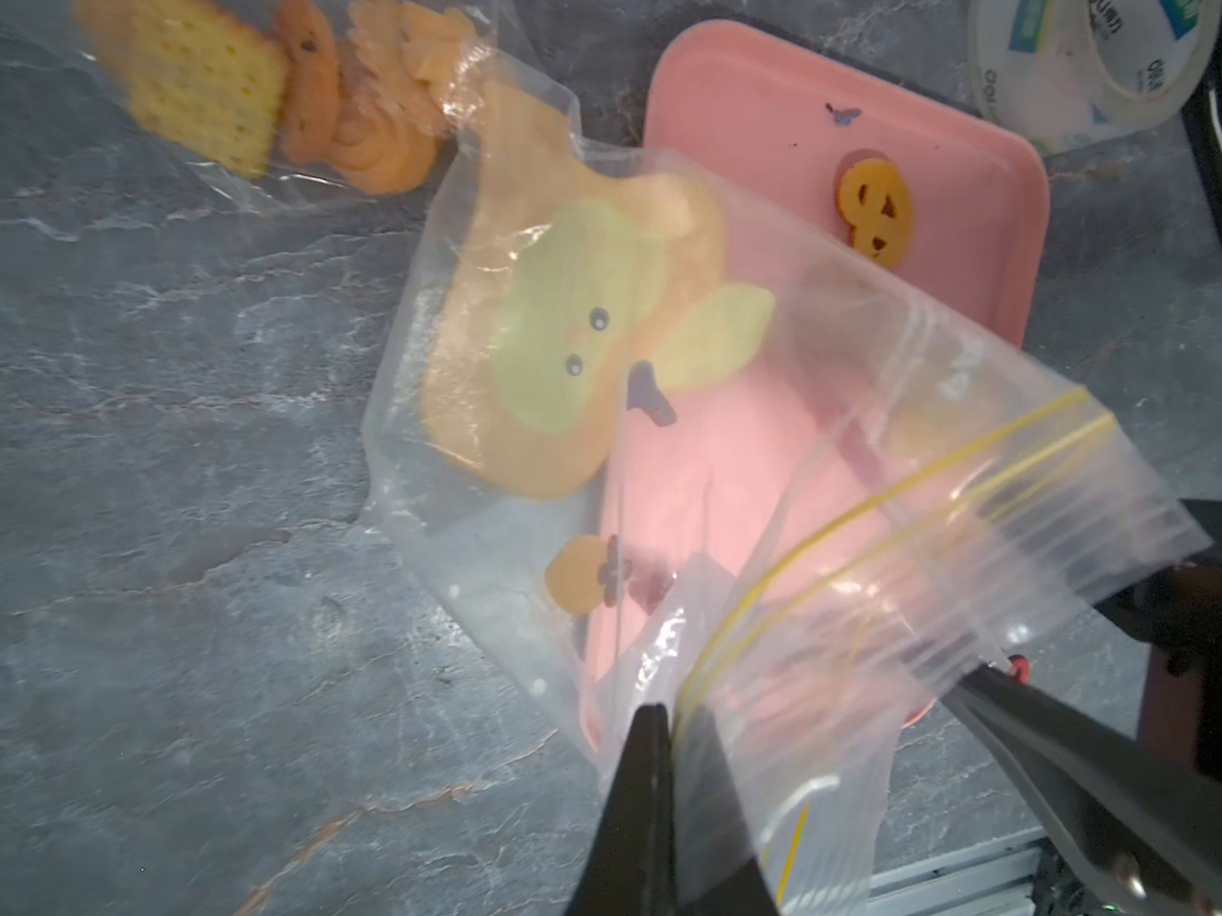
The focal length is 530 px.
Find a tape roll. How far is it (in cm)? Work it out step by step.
Position in the image: (1087, 52)
Edges: (971, 64), (1207, 64)
Size in the image = 1207 - 971 = 236 px
Physical size ~ 10.6 cm
Depth = focal length * physical size / size in the image = 530 * 10.6 / 236 = 23.8 cm
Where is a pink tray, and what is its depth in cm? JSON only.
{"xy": [744, 99], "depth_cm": 22.5}
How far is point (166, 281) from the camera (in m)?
0.176
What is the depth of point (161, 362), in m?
0.179
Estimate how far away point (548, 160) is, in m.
0.192
